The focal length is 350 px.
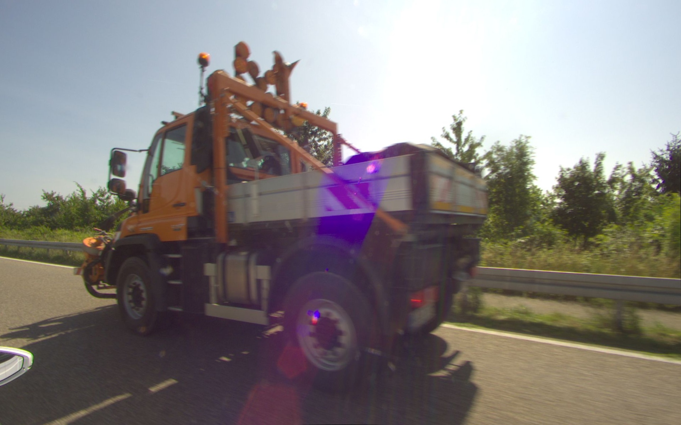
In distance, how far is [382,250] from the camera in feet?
9.45

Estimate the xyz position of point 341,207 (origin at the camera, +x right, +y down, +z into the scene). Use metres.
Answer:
(0.00, -0.09, 2.81)

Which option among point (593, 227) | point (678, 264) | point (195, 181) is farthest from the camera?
point (593, 227)

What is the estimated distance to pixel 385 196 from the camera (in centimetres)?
270

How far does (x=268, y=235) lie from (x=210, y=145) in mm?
1187

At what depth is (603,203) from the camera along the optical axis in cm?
1233

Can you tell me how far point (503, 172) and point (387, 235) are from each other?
1041 centimetres

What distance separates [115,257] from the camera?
16.6 ft

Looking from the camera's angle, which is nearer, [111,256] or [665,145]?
[111,256]

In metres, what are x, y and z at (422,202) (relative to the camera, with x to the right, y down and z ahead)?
(0.60, -0.12, 2.56)

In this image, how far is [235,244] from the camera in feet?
12.1

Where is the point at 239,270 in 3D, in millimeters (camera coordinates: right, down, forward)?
(-1036, 512, 3577)

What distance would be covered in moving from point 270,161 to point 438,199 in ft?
11.0

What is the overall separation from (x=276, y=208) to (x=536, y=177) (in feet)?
41.1

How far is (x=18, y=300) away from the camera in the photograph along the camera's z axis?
22.2ft

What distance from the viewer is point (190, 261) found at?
4.05 m

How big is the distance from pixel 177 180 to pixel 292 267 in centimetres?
203

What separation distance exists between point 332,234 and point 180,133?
273 cm

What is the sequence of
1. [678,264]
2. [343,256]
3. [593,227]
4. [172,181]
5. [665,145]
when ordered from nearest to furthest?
[343,256], [172,181], [678,264], [593,227], [665,145]

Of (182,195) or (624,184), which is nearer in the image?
(182,195)

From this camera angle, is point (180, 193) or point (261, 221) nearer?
point (261, 221)

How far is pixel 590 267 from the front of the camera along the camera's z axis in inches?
308

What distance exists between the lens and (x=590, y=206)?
12.3 metres
